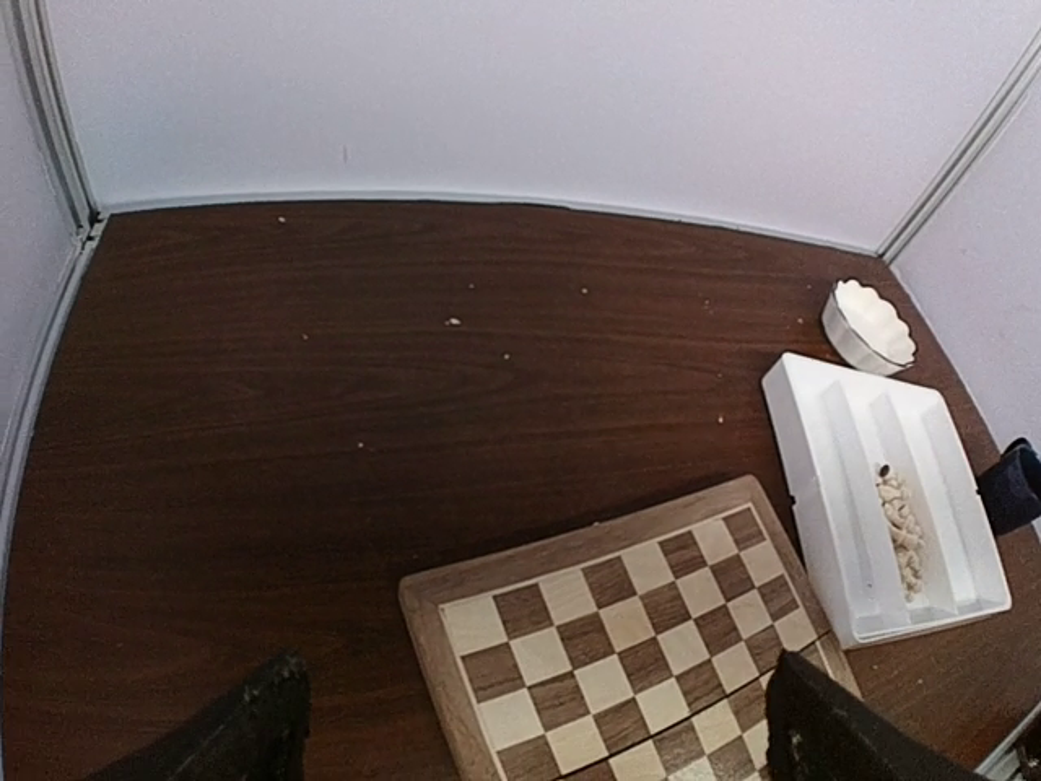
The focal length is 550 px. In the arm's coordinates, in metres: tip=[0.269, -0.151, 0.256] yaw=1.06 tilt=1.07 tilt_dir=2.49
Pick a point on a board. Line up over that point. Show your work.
Board: pixel (602, 651)
Where the gripper would land: (440, 729)
Error right in the image ≈ 0.095 m
Error up in the image ≈ 0.051 m
Image right, in the arm's axes = (cos(yaw), sin(yaw)) = (cos(1.06), sin(1.06)) = (0.489, 0.872)
Image up, in the arm's axes = (-sin(yaw), cos(yaw)) = (-0.872, 0.489)
Move = error right × image right + error up × image up = 0.095 × (0.489, 0.872) + 0.051 × (-0.872, 0.489) = (0.002, 0.108) m
New position = tip + move = (0.269, -0.151) + (0.002, 0.108) = (0.271, -0.043) m
Length of the move = √(0.002² + 0.108²) = 0.108 m
Lined up to begin with (within 0.02 m)? 0.108 ≥ 0.02, so no
